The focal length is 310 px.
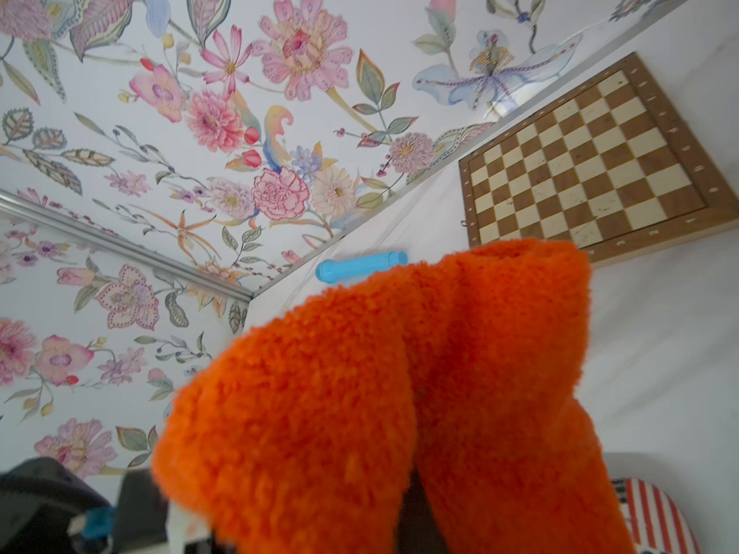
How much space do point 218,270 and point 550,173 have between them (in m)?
0.887

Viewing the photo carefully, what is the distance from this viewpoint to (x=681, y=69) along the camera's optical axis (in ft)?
1.127

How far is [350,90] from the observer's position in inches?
20.02

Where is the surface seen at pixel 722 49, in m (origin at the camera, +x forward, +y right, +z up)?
(0.323, 0.368, 0.222)

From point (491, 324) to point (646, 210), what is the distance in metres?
0.344

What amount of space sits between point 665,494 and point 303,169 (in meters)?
0.643

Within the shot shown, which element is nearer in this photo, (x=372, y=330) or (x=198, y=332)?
(x=372, y=330)

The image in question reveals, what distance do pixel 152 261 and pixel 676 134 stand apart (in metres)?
1.102

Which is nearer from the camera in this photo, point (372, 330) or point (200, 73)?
point (372, 330)

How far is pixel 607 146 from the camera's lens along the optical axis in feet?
1.177

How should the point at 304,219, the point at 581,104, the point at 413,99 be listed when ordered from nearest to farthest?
the point at 581,104 → the point at 413,99 → the point at 304,219

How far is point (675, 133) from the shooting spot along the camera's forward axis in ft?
1.036

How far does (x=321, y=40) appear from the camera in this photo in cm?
45.1

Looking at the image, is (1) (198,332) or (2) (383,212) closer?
(2) (383,212)

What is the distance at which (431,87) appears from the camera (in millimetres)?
505

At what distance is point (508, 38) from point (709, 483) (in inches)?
20.39

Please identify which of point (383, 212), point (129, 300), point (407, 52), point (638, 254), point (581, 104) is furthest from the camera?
point (129, 300)

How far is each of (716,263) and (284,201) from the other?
0.679 m

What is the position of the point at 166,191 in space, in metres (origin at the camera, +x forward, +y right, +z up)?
(0.691, -0.464, 0.183)

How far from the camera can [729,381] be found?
0.812 feet

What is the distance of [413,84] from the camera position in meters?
0.501

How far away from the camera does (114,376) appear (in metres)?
0.764

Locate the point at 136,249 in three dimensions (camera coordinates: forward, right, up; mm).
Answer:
(852, -655, 75)
